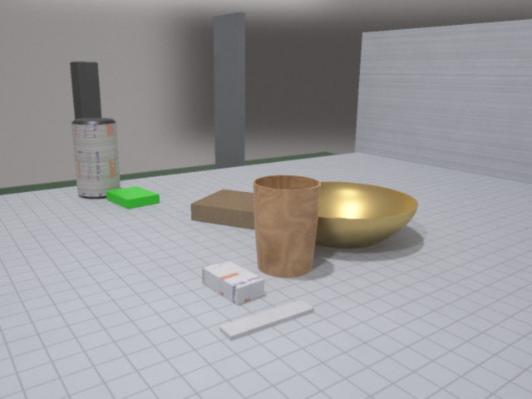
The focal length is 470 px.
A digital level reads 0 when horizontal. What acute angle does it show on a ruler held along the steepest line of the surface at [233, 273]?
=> 0°
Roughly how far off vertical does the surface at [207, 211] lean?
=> 0°
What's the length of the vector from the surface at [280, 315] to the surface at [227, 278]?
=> 64 mm
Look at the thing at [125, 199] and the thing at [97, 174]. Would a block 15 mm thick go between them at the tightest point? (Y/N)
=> N
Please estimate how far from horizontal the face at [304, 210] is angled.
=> 88°
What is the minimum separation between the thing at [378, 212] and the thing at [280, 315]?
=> 116 mm
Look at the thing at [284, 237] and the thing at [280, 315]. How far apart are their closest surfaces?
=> 55 mm
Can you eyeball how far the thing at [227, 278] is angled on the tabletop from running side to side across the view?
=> 50°
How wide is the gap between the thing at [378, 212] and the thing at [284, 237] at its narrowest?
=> 6 mm
